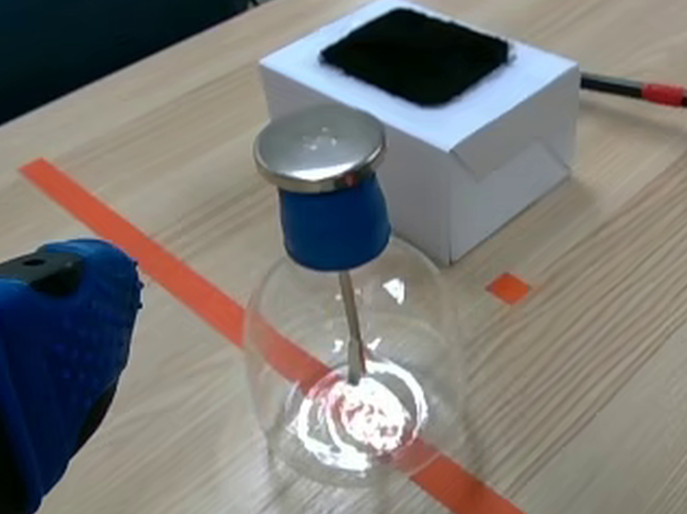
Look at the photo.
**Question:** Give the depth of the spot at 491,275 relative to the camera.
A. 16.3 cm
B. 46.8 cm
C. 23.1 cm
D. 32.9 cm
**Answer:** B.

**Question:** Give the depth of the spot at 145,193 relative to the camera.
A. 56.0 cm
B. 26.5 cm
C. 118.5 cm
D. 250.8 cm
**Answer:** A.

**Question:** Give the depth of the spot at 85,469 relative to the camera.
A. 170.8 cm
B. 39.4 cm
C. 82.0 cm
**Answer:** B.

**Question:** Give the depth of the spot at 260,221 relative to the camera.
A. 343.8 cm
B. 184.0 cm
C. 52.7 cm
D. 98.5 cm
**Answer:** C.

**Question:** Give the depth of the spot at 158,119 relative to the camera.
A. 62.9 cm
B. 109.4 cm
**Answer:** A.

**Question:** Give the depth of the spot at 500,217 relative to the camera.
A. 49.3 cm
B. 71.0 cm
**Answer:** A.

